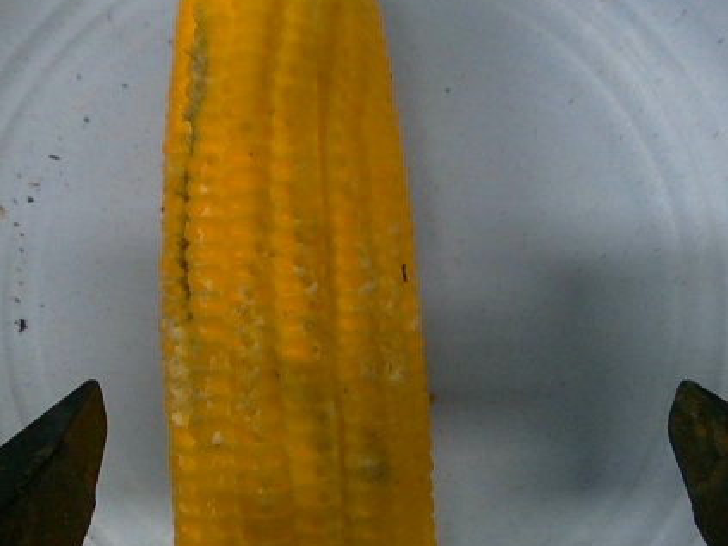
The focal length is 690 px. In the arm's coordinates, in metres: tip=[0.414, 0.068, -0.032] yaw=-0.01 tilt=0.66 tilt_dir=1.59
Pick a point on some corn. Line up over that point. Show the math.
Corn: pixel (291, 340)
Where the gripper would land: (367, 391)
Offset right in the image ≈ -0.013 m
Offset up in the image ≈ 0.008 m
Image right, in the arm's axes = (cos(yaw), sin(yaw)) = (cos(-0.01), sin(-0.01)) = (1.000, -0.010)
Image up, in the arm's axes = (-sin(yaw), cos(yaw)) = (0.010, 1.000)
Move = offset right × image right + offset up × image up = -0.013 × (1.000, -0.010) + 0.008 × (0.010, 1.000) = (-0.013, 0.008) m
New position = tip + move = (0.414, 0.068) + (-0.013, 0.008) = (0.401, 0.076) m
Length of the move = √((-0.013)² + 0.008²) = 0.015 m
Lined up before the move (within 0.02 m)? 0.015 < 0.02, so yes
